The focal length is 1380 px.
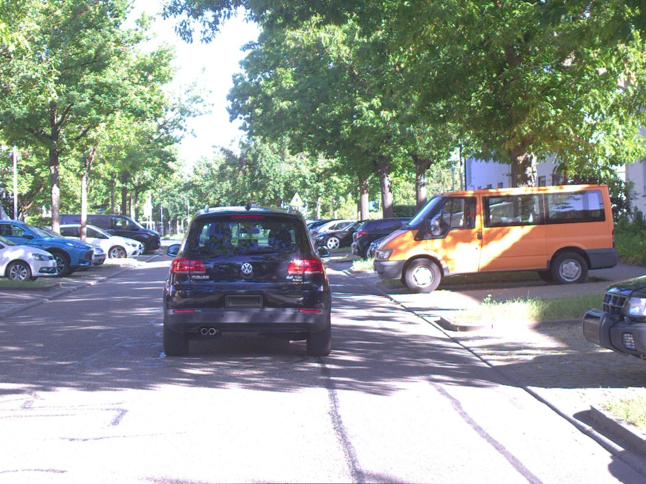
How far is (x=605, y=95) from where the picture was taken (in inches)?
1078

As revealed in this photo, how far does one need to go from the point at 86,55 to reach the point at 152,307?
43.6 ft

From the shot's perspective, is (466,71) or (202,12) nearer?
(466,71)

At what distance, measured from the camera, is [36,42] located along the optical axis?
29071 mm

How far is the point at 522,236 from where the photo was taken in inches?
1082

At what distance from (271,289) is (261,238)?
543mm

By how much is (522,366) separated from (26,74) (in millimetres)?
17739

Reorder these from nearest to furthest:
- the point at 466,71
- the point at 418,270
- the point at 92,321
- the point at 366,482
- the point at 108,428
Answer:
1. the point at 366,482
2. the point at 108,428
3. the point at 92,321
4. the point at 418,270
5. the point at 466,71

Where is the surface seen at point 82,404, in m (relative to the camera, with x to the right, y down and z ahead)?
(-1.97, 1.32, 11.30)

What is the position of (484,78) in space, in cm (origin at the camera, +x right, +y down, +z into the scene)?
(342, -343, 2927)

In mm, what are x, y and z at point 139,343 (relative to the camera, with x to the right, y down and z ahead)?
(-2207, 1204, 16576)

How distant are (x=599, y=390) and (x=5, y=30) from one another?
18.9 m

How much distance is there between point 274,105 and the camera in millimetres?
59112

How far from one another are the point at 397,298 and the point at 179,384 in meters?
13.1

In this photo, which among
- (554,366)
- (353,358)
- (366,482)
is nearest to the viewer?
(366,482)

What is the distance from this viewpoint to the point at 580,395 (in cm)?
1186

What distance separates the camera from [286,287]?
13978 mm

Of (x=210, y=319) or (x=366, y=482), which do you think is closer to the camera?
(x=366, y=482)

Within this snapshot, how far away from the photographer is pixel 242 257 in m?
14.2

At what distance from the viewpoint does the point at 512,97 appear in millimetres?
30403

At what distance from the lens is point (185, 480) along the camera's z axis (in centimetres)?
795

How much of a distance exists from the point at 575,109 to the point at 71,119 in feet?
75.8

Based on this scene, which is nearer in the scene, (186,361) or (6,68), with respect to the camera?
(186,361)
